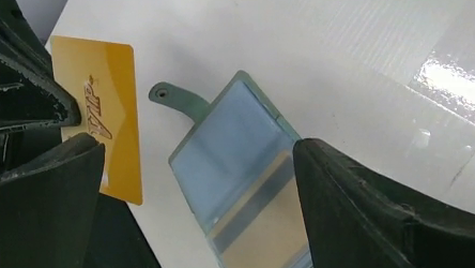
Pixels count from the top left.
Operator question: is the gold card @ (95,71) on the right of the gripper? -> No
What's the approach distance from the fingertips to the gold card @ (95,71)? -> Still 0.049 metres.
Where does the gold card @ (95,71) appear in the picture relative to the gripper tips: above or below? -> The gold card @ (95,71) appears above the gripper tips in the picture.
